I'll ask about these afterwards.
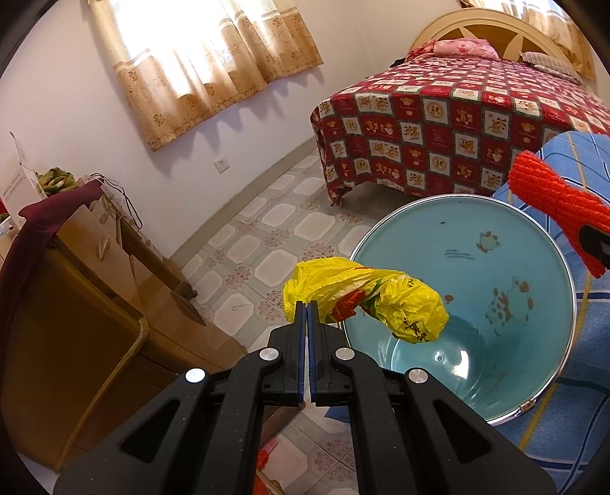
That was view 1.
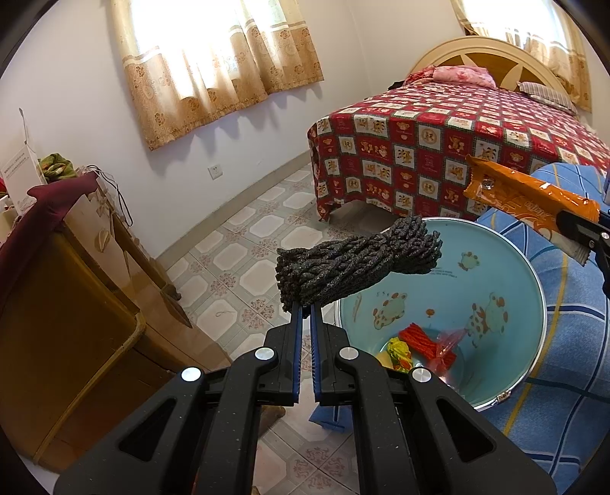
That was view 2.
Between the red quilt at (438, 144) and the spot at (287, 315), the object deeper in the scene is the spot at (287, 315).
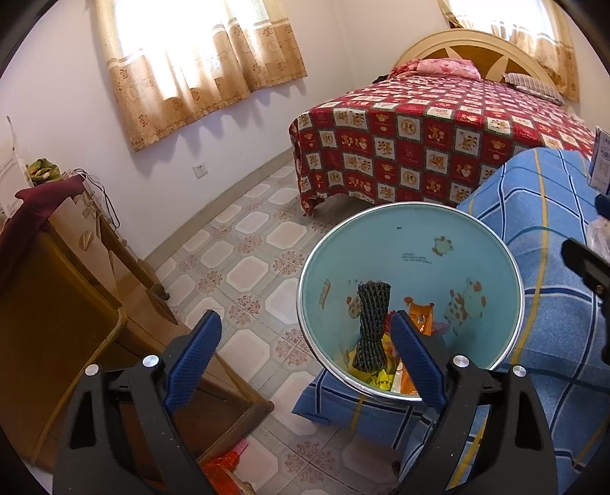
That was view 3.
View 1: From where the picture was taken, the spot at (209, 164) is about 135 cm away.
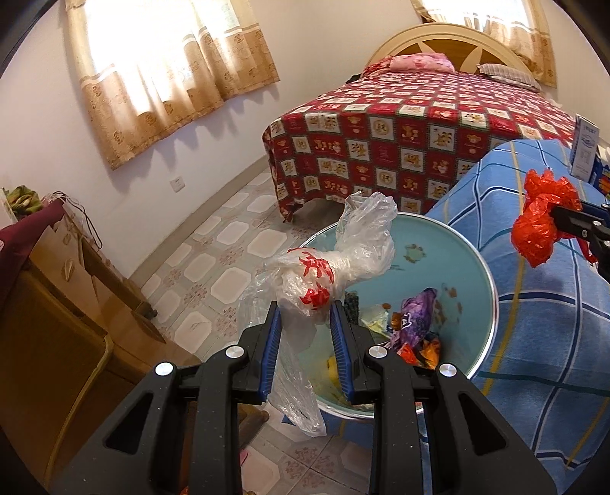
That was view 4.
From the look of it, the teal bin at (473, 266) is 19 cm from the camera.
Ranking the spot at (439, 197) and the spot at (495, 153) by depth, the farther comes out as the spot at (439, 197).
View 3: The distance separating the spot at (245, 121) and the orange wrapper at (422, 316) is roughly 171 cm.
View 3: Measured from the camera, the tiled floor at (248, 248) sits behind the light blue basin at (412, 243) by 96 cm.
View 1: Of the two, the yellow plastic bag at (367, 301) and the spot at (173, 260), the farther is the spot at (173, 260).
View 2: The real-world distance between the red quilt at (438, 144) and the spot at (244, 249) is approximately 110 cm.
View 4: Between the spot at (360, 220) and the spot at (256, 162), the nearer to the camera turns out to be the spot at (360, 220).
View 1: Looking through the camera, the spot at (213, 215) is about 150 cm away.
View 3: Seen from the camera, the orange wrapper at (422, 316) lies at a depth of 31 cm.
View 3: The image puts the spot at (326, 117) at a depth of 81 cm.
